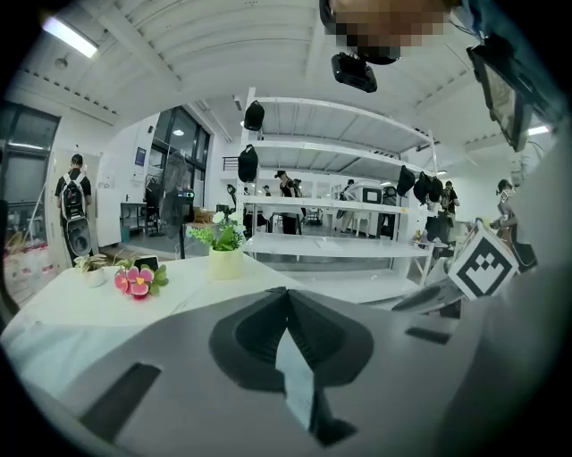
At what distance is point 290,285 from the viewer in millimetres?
330

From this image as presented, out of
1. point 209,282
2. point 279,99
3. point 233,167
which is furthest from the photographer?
point 233,167

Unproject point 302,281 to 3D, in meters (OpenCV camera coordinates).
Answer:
(0.185, 0.609, 1.379)

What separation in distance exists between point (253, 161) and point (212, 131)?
21.762ft

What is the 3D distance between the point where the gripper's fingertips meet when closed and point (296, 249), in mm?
896

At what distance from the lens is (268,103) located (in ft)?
2.942

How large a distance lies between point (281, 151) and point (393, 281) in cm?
189.3

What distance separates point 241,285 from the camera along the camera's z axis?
0.312m

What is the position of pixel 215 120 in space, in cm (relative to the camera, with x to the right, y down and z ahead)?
(-297.5, -451.6, 454.3)

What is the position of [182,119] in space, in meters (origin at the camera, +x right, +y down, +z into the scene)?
(-3.882, -4.026, 3.567)

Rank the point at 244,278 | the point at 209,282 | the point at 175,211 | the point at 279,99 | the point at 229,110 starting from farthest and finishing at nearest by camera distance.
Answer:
the point at 229,110 > the point at 175,211 > the point at 279,99 > the point at 244,278 > the point at 209,282

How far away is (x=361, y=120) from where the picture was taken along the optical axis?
38.47 inches

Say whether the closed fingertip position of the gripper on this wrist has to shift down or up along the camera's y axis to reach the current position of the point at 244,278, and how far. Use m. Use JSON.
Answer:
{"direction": "down", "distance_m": 0.094}

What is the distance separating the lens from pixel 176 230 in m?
1.059

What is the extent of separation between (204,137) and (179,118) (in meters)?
1.803

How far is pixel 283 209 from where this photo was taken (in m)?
2.124

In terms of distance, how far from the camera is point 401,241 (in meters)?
1.506

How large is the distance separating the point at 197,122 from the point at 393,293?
7.938m

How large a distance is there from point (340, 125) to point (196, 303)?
1686 millimetres

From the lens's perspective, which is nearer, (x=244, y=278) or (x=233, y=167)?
(x=244, y=278)

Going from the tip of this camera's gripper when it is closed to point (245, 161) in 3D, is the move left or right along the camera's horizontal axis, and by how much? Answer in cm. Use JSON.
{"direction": "left", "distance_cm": 27.5}

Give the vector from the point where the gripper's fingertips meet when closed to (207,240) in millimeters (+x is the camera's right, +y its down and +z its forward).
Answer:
(-232, -8, 249)

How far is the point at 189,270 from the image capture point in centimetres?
34.9

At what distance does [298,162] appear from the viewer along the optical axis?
1283 mm

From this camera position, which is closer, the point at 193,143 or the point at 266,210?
the point at 266,210

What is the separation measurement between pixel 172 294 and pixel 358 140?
2.035 m
